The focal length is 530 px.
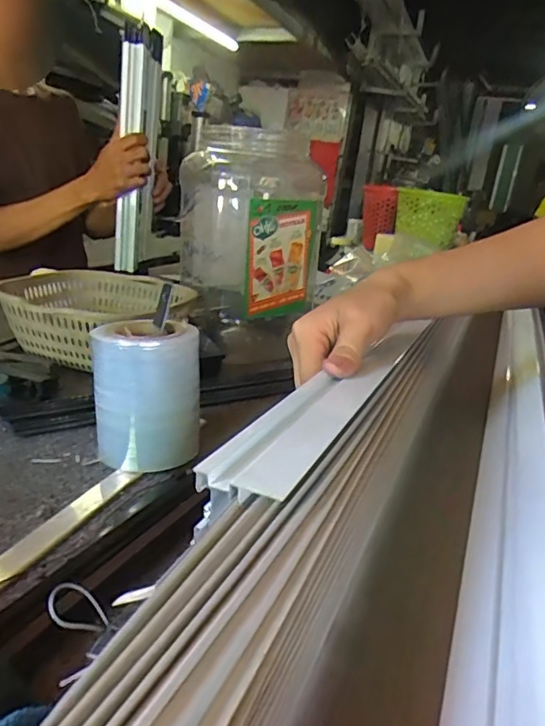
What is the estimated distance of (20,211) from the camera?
1021mm

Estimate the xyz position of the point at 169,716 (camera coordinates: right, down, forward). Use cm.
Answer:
(-2.5, 8.4, 12.6)

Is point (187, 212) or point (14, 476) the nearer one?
point (14, 476)

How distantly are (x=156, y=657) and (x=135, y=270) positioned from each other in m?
0.984

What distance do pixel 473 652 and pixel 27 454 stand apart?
1.103 ft

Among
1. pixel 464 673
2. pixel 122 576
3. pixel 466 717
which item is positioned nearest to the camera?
pixel 466 717

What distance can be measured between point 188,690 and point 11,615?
0.522 feet

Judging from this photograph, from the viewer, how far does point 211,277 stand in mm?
730

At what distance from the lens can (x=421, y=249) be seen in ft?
5.009

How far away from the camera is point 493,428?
49.0cm

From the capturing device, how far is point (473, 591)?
28.3cm

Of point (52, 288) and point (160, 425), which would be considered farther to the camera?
point (52, 288)

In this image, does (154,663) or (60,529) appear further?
(60,529)

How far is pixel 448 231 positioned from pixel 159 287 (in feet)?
5.375

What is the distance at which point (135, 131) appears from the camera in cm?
93.9

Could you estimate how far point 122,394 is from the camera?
15.22 inches

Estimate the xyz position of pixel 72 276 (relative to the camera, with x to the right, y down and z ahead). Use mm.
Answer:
(-271, -118, 717)

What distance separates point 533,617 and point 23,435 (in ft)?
1.256

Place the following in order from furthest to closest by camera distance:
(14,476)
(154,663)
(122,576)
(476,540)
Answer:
(14,476) > (476,540) > (122,576) > (154,663)

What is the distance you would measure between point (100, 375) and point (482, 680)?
0.300 meters

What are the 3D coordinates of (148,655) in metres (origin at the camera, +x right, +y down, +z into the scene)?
(-0.031, 0.074, 0.134)

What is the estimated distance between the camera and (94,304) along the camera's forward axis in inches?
28.73

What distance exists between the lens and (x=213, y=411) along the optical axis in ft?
1.745
